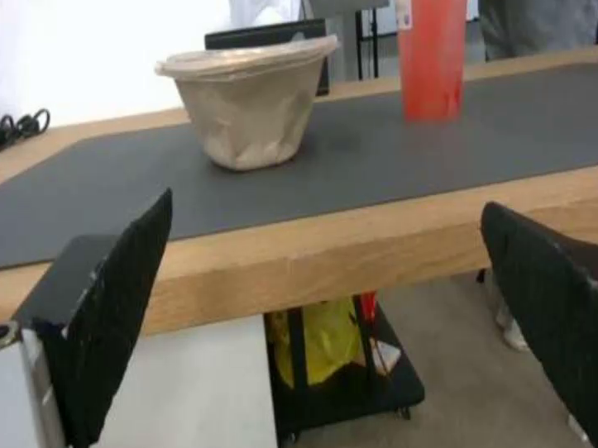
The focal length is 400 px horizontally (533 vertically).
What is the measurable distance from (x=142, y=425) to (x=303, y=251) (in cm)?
95.5

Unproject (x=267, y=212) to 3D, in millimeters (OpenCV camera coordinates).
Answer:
(-19, -5, 245)

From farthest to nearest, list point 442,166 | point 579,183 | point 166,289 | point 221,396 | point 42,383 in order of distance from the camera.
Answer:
point 221,396, point 442,166, point 579,183, point 166,289, point 42,383

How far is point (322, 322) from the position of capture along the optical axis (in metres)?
1.203

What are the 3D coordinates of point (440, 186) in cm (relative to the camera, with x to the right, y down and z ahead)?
(8.5, -1.7, 24.5)

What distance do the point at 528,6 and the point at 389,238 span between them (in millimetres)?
1157

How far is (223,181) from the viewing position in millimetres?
305

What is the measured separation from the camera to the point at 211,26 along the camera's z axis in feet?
2.559

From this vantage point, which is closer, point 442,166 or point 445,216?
point 445,216

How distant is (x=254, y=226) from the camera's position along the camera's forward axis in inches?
9.06

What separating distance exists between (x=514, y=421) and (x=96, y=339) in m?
1.308

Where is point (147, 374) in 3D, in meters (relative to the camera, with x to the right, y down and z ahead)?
(-0.364, 0.272, 0.964)

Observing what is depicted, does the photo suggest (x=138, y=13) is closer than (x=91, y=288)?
No

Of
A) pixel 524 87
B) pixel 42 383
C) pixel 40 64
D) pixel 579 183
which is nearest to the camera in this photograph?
pixel 42 383

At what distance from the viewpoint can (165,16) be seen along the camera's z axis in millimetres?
766

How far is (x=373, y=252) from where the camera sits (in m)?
0.203

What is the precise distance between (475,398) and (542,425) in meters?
0.177

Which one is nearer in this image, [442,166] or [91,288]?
[91,288]

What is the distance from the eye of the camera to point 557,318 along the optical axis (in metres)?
0.095

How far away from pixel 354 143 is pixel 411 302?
1.416 m

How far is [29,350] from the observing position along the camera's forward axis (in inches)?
2.81

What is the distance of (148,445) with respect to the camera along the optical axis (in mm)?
1008

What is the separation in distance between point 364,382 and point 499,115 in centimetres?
91.7
